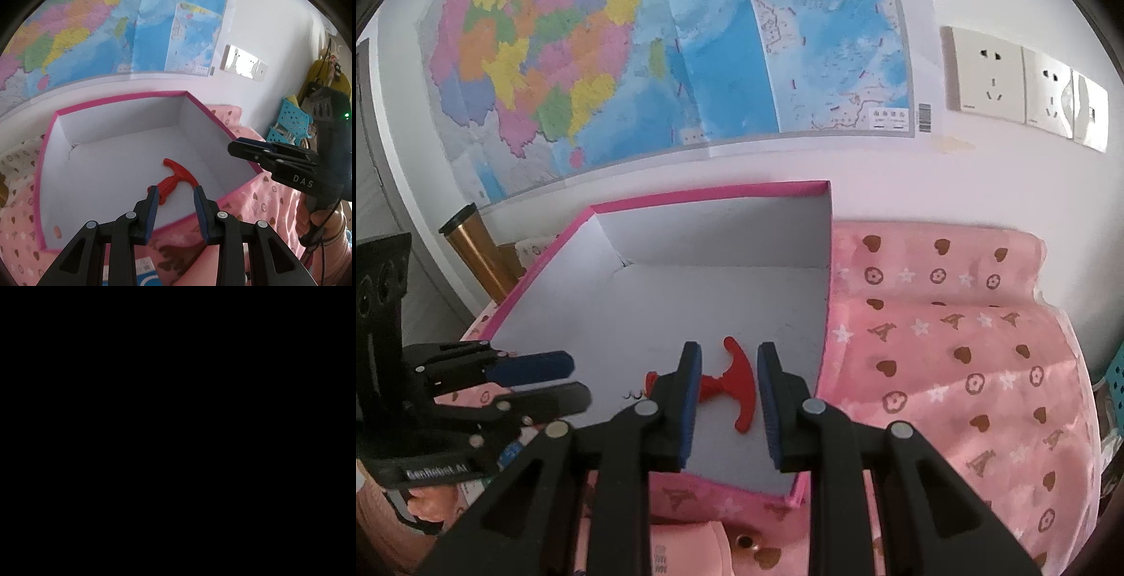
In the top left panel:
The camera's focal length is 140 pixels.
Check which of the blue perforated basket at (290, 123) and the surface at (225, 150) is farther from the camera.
the blue perforated basket at (290, 123)
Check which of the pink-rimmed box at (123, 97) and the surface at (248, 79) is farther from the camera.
the surface at (248, 79)
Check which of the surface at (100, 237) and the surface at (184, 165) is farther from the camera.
the surface at (184, 165)
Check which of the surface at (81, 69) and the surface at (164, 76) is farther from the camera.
the surface at (164, 76)
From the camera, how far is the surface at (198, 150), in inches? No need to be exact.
around 12 inches
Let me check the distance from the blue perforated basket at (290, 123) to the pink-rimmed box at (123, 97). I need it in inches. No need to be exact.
around 35 inches
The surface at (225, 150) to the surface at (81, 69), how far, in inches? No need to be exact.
around 13 inches
